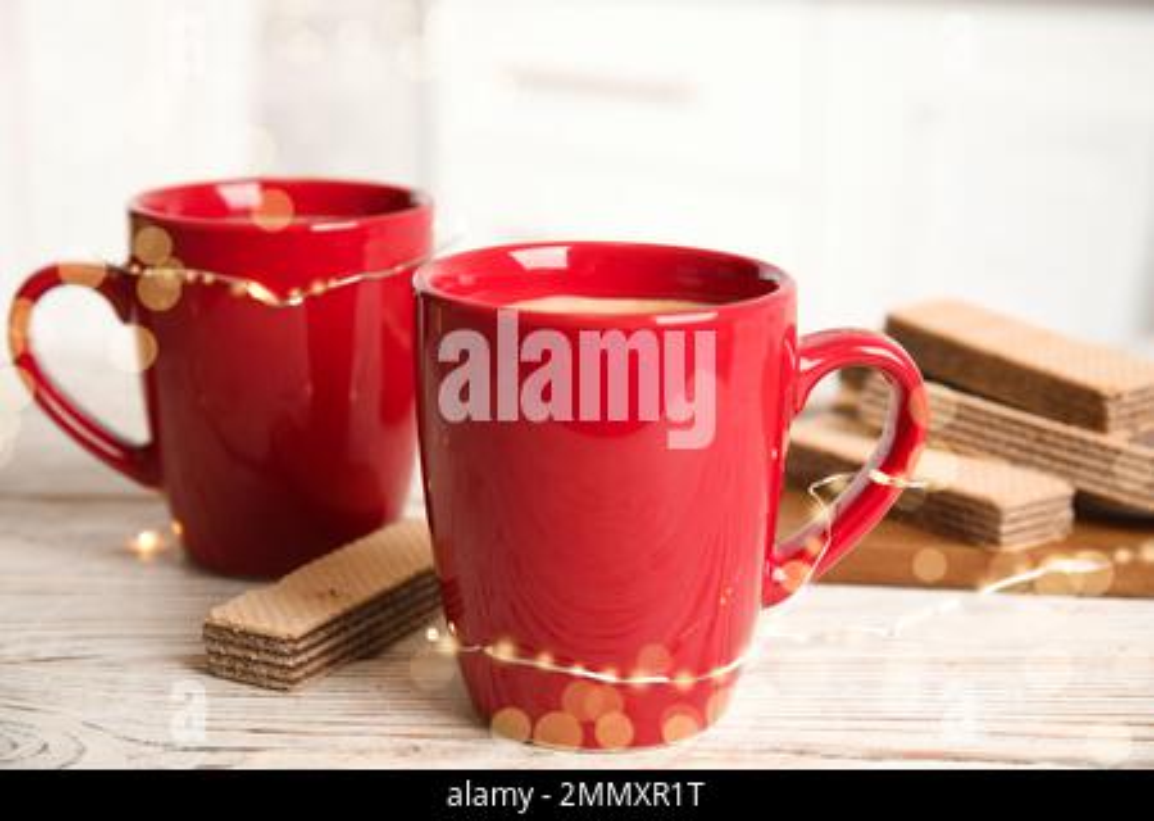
distance from camera to the wafer biscuit located at (947,486)? Use a full sentence.
Seen from the camera, the wafer biscuit located at (947,486) lies at a depth of 602 mm.

The mug handle located at (870,475) — depth? Use a full sentence.
In this image, the depth of the mug handle located at (870,475) is roughly 532 mm.

Need depth of the second red ceramic mug located at (621,475) from the camera. Use a full sentence.
The camera depth at the second red ceramic mug located at (621,475) is 484 mm.

Compare point (370,365) with point (491,611): which one is closer to the camera? Use a full sentence.
Of the two, point (370,365) and point (491,611), the one nearest the camera is point (491,611).

camera to point (129,283) distance pls
Use a full sentence.
The camera is separated from point (129,283) by 590 mm.

From the mug handle located at (870,475), how far is the wafer biscuit located at (947,486)? Use a full sentence.
Going straight from the mug handle located at (870,475) to the wafer biscuit located at (947,486) covers 75 mm.

Let me know the depth of the mug rim located at (611,247). Use a full sentence.
Relative to the camera, the mug rim located at (611,247) sits at a depth of 549 mm.

